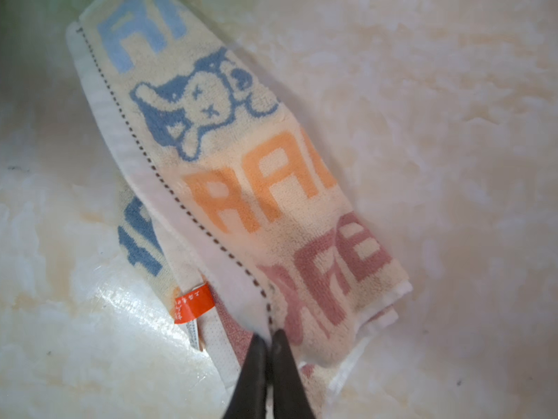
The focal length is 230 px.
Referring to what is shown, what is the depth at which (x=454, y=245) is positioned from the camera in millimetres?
176

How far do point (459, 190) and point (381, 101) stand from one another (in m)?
0.08

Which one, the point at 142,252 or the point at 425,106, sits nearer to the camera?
the point at 142,252

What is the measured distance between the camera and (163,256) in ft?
0.52

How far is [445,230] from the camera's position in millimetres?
177

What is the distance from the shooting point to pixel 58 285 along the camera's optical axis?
0.16 m

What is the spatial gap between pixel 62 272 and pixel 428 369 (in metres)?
0.27

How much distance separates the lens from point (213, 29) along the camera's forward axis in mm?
180

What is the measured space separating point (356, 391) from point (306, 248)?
0.348 feet

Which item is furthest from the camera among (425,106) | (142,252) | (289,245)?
(425,106)

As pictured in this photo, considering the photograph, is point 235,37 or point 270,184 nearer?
point 270,184

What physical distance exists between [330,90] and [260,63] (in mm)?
57

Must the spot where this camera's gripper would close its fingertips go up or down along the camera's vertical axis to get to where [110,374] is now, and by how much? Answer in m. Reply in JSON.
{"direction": "down", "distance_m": 0.058}

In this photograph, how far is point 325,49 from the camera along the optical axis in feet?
0.60

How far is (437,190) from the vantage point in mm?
179

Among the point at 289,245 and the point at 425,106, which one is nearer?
the point at 289,245

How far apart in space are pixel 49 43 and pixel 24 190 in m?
0.11

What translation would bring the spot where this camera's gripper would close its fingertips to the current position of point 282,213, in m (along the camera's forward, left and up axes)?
(0.051, -0.008, 0.048)

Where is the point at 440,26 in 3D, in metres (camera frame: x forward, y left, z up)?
(0.188, -0.125, 0.133)

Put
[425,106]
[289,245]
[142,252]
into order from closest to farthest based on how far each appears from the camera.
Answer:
[289,245] < [142,252] < [425,106]

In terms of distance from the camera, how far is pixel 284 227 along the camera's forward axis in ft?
0.47

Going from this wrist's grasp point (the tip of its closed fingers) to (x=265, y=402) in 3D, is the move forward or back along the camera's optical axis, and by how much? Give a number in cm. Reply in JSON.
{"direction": "back", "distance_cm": 2.8}

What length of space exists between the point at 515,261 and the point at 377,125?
134 millimetres

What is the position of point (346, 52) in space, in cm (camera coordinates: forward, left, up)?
(18.4, -5.2, 11.3)

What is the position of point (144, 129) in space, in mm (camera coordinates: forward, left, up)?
(141, 84, 46)

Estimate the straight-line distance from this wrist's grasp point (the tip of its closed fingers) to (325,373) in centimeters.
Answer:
9.6

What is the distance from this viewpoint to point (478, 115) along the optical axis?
184mm
